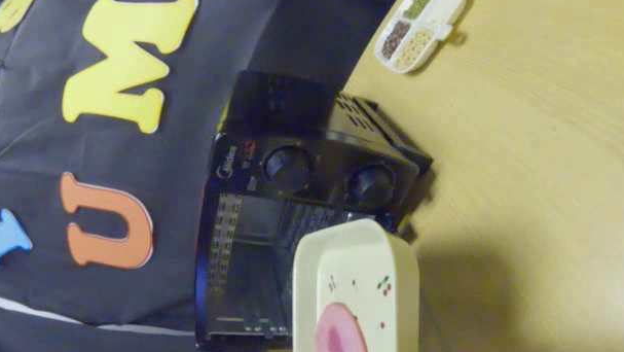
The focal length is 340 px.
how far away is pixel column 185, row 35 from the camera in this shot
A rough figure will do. 63 cm
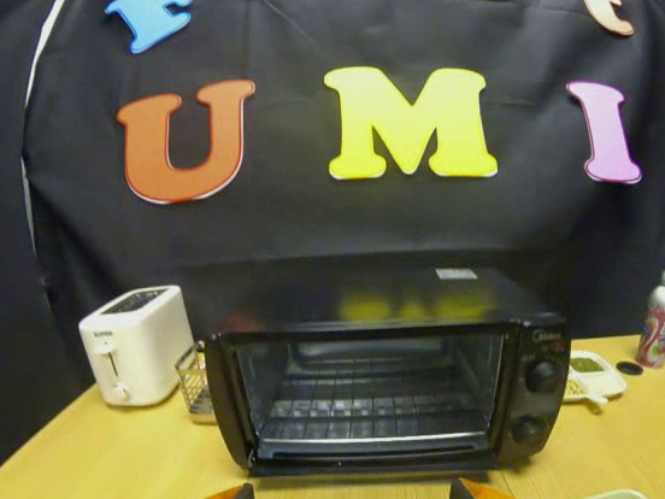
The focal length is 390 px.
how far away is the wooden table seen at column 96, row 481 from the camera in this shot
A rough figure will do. 30 cm
